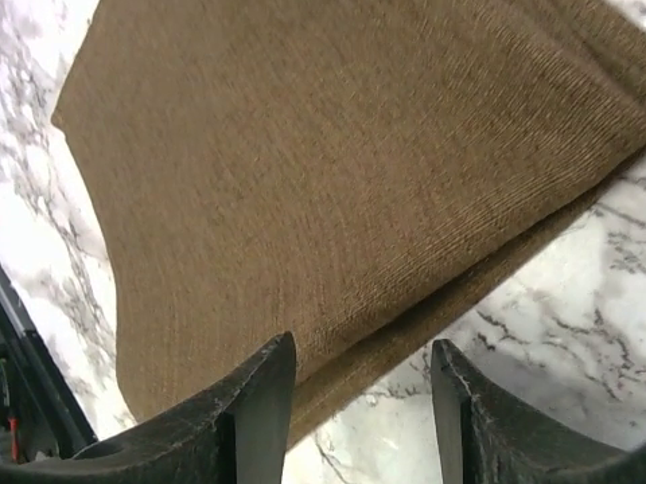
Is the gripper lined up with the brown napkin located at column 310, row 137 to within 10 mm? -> Nope.
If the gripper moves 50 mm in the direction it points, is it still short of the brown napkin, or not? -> Yep.
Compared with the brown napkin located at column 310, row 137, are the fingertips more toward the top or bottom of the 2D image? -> Bottom.
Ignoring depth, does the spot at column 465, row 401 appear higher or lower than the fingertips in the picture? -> Lower.
